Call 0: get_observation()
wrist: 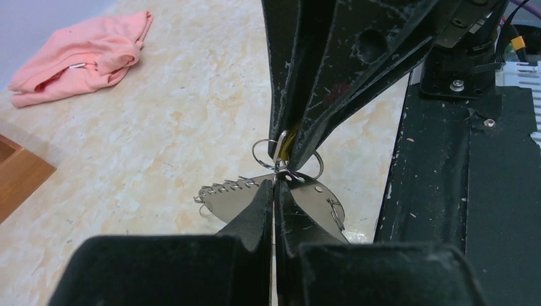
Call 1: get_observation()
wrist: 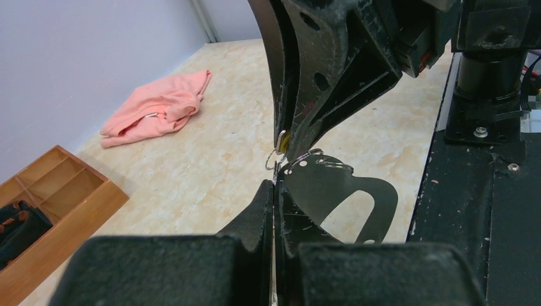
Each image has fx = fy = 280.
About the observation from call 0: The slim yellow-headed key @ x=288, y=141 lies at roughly 117 millimeters from the camera.
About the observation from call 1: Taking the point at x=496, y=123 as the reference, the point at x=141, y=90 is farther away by 385 millimeters.
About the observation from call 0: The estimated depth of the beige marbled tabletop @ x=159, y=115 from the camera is 384 millimeters.
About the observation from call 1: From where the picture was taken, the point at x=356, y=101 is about 154 millimeters away.
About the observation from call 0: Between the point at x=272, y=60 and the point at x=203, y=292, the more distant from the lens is the point at x=272, y=60.
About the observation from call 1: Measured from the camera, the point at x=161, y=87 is 661 millimeters away.
